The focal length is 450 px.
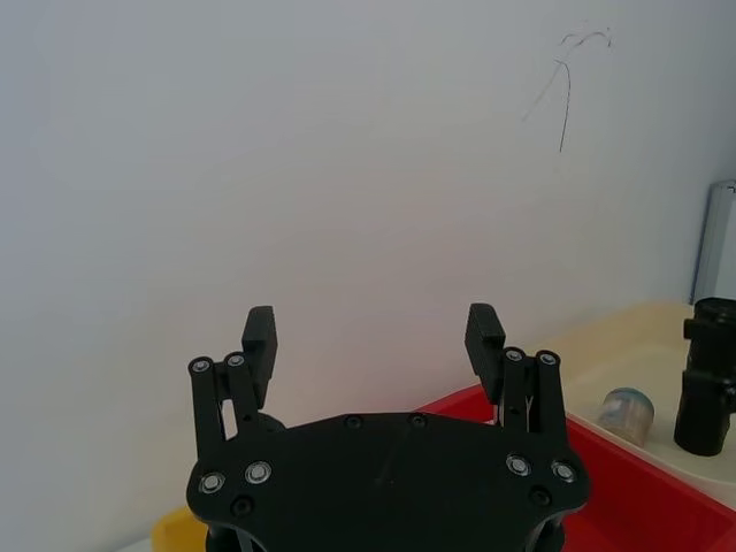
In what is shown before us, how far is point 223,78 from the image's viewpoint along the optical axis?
1.137 ft

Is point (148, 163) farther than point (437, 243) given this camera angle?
No

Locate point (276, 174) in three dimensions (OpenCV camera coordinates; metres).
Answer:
(-0.079, -0.081, 0.386)

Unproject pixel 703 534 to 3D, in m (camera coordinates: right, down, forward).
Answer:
(0.258, 0.205, 0.349)

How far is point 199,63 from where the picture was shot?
33.6 centimetres

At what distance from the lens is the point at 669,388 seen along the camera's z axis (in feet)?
2.05

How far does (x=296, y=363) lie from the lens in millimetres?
435

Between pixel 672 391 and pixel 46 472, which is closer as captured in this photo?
pixel 46 472

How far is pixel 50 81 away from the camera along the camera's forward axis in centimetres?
29.4

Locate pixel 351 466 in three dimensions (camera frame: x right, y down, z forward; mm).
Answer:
(-5, 50, 114)

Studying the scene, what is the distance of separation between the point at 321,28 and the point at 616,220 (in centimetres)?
50.9

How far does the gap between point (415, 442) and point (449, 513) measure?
2.1cm

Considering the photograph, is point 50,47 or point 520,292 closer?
point 50,47

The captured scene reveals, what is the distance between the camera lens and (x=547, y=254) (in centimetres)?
60.5

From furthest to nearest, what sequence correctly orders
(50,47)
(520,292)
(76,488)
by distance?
(520,292) > (76,488) > (50,47)

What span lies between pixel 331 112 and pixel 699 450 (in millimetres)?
533

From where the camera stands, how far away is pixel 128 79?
1.036 ft

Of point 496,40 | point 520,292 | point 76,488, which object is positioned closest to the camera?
point 76,488

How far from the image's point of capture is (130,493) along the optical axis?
0.39 meters

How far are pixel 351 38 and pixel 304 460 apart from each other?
37.0cm

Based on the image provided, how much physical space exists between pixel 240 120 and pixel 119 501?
13.33 inches

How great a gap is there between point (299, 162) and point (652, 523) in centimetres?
43.0

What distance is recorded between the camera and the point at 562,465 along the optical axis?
116mm
